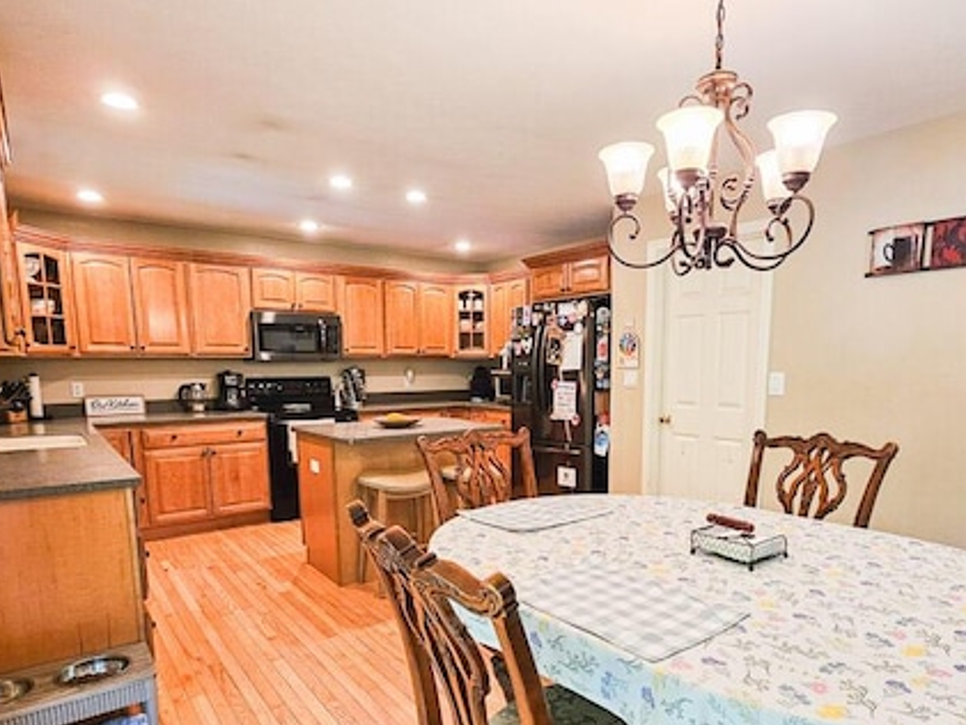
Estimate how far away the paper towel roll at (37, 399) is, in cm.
426.2
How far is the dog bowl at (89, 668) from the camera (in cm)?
198.8
